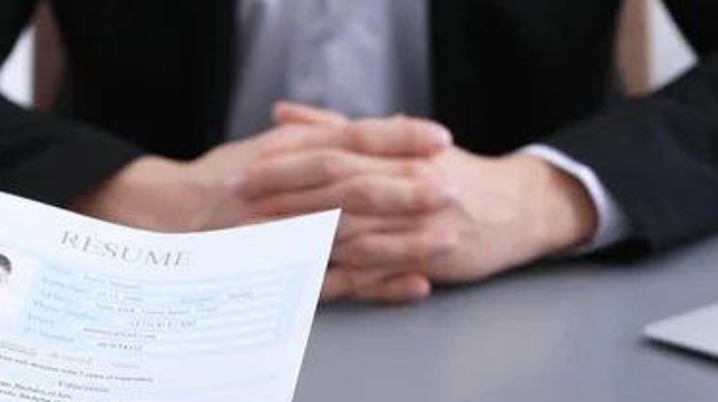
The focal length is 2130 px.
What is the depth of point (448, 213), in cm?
121.7
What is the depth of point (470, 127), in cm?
153.1
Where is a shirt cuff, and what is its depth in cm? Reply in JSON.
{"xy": [600, 200], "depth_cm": 124.5}
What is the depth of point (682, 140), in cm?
130.0
